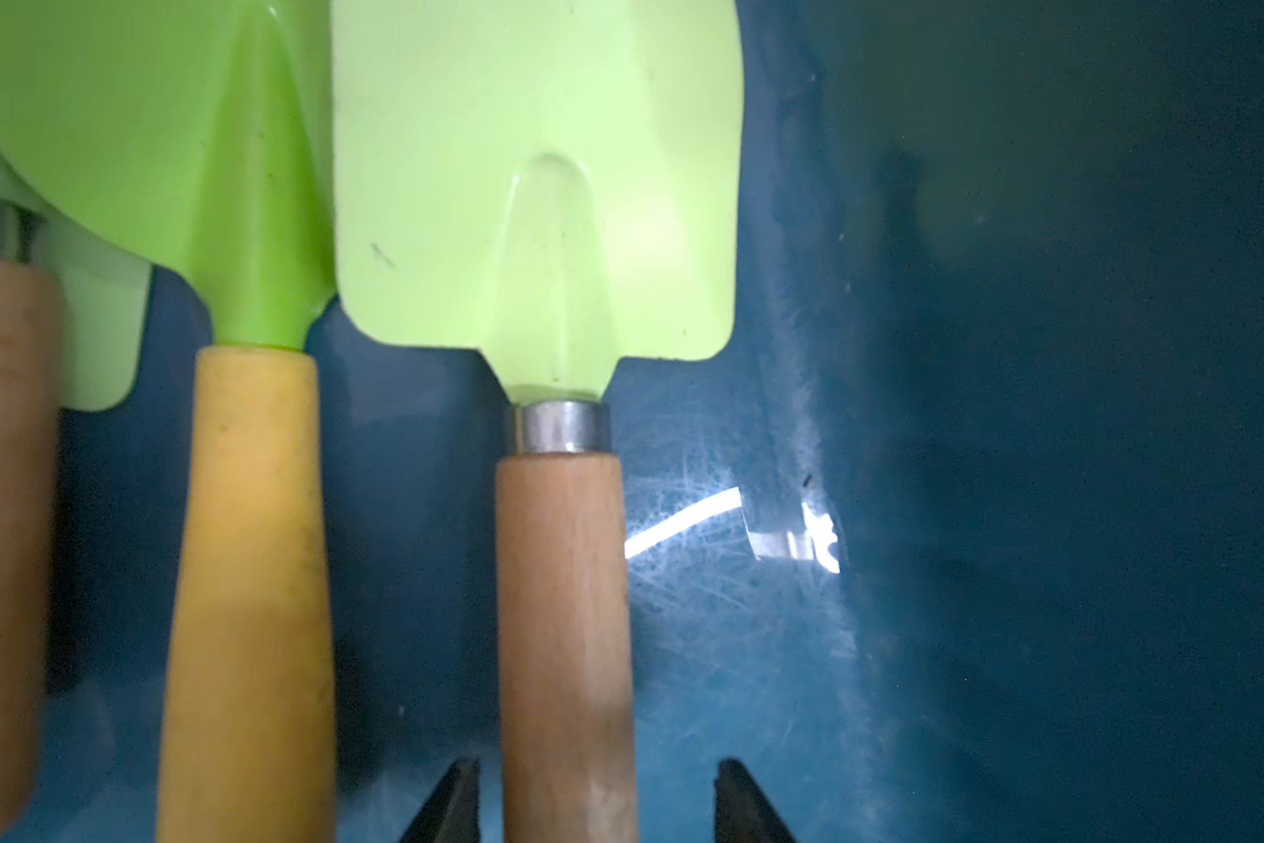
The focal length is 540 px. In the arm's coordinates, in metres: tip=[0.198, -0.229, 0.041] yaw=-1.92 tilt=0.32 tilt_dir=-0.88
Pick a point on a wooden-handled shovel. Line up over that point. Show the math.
Wooden-handled shovel: pixel (564, 621)
Going straight down, the gripper lands at: (607, 741)
Offset right in the picture ≈ -0.007 m
Offset up in the picture ≈ 0.023 m
Picture right, in the arm's axes = (cos(yaw), sin(yaw)) = (cos(-1.92), sin(-1.92)) = (-0.342, -0.940)
Picture up, in the arm's axes = (-sin(yaw), cos(yaw)) = (0.940, -0.342)
Move = offset right × picture right + offset up × picture up = -0.007 × (-0.342, -0.940) + 0.023 × (0.940, -0.342) = (0.024, -0.001) m
New position = tip + move = (0.198, -0.229) + (0.024, -0.001) = (0.222, -0.230) m
Distance to move = √(0.024² + (-0.001)²) = 0.024 m
Already lined up (within 0.02 m)? 0.024 ≥ 0.02, so no
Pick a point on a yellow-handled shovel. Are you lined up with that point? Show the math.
Yellow-handled shovel: pixel (241, 635)
Going straight down, the gripper lands at: (607, 741)
Offset right in the picture ≈ -0.055 m
Offset up in the picture ≈ 0.026 m
Picture right, in the arm's axes = (cos(yaw), sin(yaw)) = (cos(-1.92), sin(-1.92)) = (-0.342, -0.940)
Picture up, in the arm's axes = (-sin(yaw), cos(yaw)) = (0.940, -0.342)
Move = offset right × picture right + offset up × picture up = -0.055 × (-0.342, -0.940) + 0.026 × (0.940, -0.342) = (0.043, 0.043) m
New position = tip + move = (0.198, -0.229) + (0.043, 0.043) = (0.241, -0.186) m
Distance to move = √(0.043² + 0.043²) = 0.061 m
Lined up (within 0.02 m)? 0.061 ≥ 0.02, so no
